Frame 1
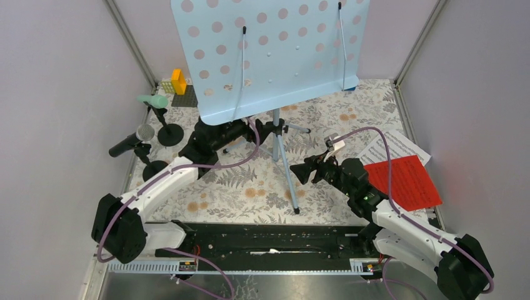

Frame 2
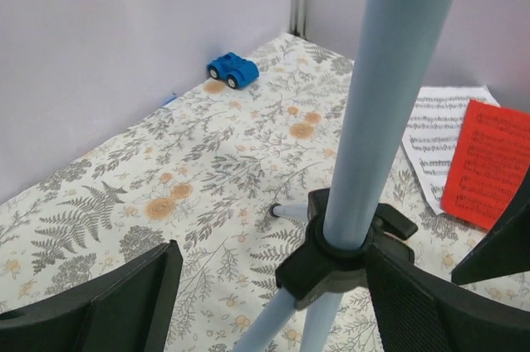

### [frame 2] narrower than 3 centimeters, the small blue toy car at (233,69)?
no

